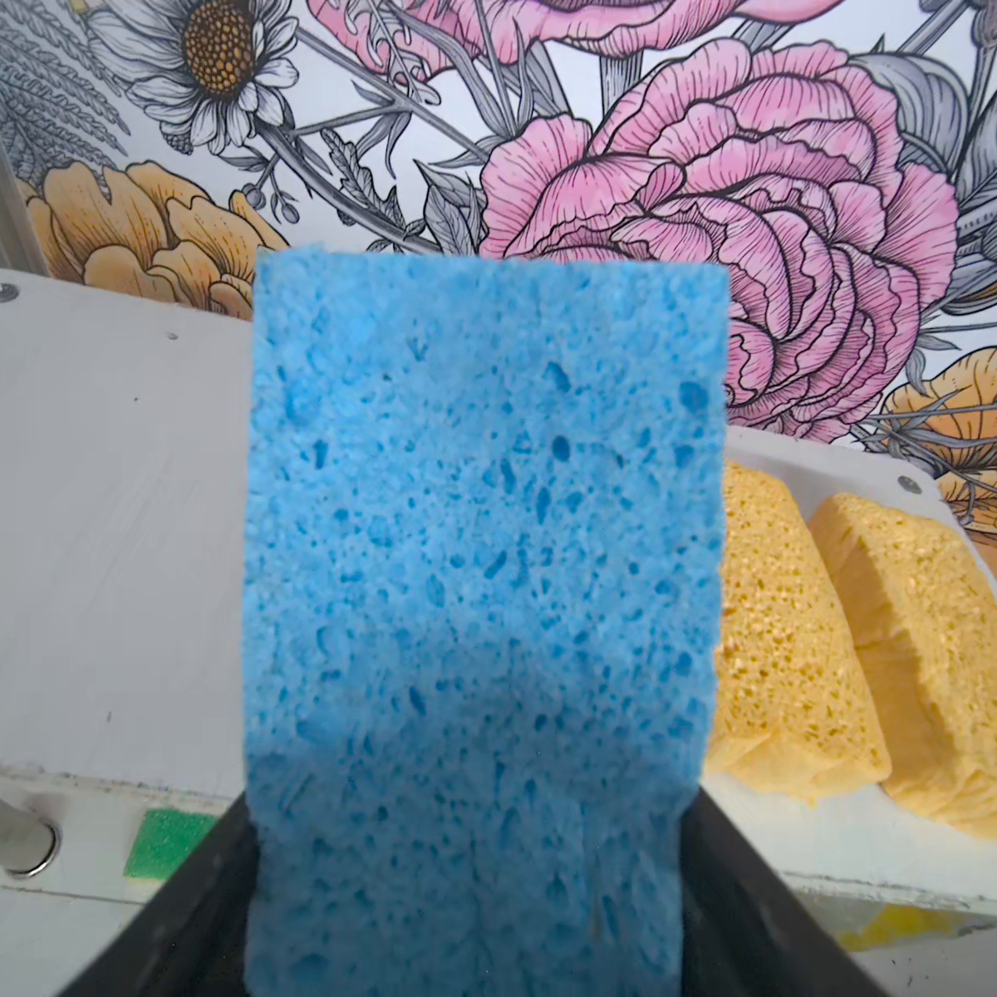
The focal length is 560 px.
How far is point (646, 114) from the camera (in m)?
0.328
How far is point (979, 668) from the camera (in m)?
0.195
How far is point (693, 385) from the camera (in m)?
0.087
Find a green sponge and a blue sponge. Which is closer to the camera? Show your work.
Green sponge: at (170, 836), depth ≈ 36.2 cm
Blue sponge: at (486, 524), depth ≈ 8.4 cm
Compare the depths: 8.4 < 36.2
Answer: blue sponge
